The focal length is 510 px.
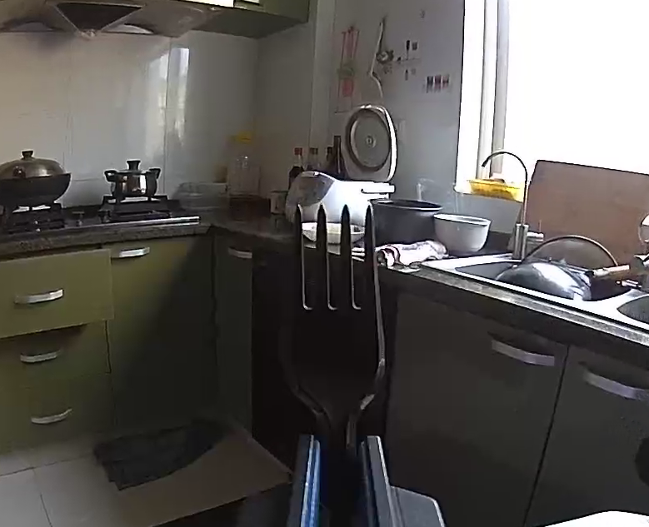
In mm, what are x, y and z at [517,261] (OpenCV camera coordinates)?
(510, -13, 1294)

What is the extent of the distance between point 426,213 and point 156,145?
1.346m

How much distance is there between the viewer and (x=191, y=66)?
217.2 cm

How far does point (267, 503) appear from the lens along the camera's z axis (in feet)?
0.313

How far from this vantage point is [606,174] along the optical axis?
123.0cm

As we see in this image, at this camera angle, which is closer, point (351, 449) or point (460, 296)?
point (351, 449)

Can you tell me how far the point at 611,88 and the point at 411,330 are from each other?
0.977 m

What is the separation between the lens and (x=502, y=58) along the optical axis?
1589 mm

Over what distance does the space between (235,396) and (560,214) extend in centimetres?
124.7

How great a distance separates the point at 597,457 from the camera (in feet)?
2.365

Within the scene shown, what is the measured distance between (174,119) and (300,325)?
224.7 centimetres

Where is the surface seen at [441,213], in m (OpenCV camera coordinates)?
(0.332, -0.147, 1.444)

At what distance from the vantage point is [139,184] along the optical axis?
182.9 centimetres

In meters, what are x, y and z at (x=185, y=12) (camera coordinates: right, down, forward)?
(-0.528, -0.975, 1.749)

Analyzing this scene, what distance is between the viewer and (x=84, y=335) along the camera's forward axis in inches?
60.31

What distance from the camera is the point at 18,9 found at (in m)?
1.433

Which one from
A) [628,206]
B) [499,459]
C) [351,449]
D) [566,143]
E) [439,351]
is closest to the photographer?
[351,449]

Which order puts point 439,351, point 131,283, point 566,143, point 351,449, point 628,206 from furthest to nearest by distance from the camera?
point 131,283, point 566,143, point 628,206, point 439,351, point 351,449

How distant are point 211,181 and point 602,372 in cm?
197.3

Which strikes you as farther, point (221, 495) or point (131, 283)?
point (131, 283)

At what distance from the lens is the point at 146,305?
5.424 feet

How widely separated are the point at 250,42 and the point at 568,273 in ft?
6.206

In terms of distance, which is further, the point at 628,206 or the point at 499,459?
the point at 628,206
